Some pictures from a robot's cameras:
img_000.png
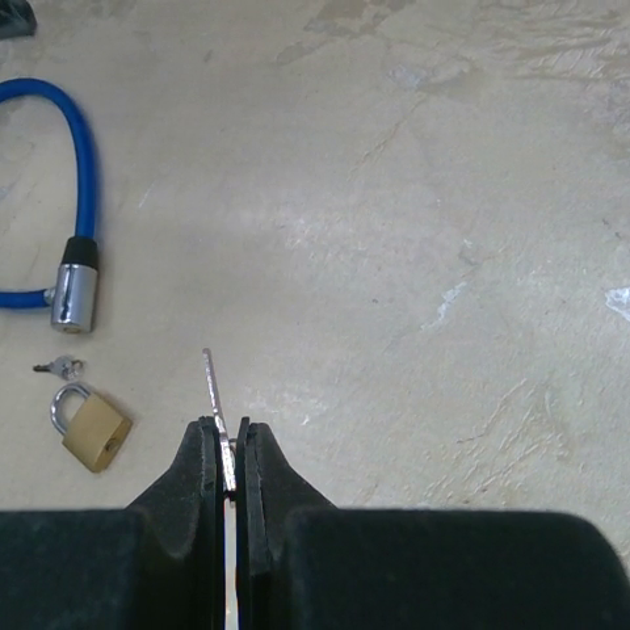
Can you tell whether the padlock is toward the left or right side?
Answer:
left
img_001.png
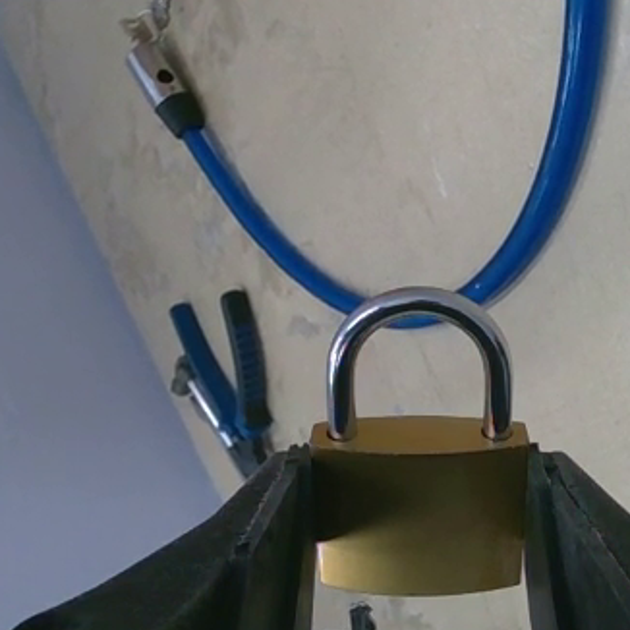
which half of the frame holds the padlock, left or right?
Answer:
right
